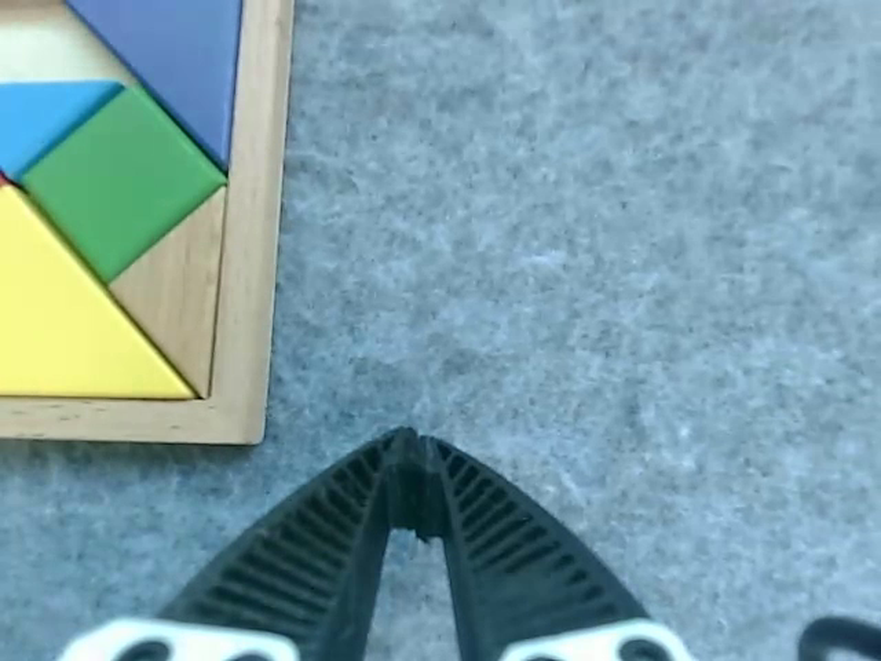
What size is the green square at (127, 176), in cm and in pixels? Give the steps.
True span ≈ 3.5 cm
Edges: (62, 232), (180, 131)
Apparent span = sqrt((180 - 62)^2 + (232 - 131)^2) = 155 px
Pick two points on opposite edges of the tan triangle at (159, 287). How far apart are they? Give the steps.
True span ≈ 2.4 cm
Edges: (110, 283), (216, 292)
Apparent span = sqrt((216 - 110)^2 + (292 - 283)^2) = 106 px
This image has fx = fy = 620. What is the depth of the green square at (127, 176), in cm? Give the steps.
Distance from the camera = focal length * true span / apparent span = 620 * 3.5 / 155 = 14.0 cm
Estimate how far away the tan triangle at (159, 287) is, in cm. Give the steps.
Distance from the camera = focal length * true span / apparent span = 620 * 2.4 / 106 = 14.0 cm
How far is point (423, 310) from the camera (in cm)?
14.3
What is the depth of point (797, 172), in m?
0.14
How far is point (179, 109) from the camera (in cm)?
14.4
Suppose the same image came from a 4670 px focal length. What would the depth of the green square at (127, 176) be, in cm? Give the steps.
Distance from the camera = focal length * true span / apparent span = 4670 * 3.5 / 155 = 105.5 cm
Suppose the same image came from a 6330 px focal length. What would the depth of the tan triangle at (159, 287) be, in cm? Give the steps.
Distance from the camera = focal length * true span / apparent span = 6330 * 2.4 / 106 = 143.3 cm
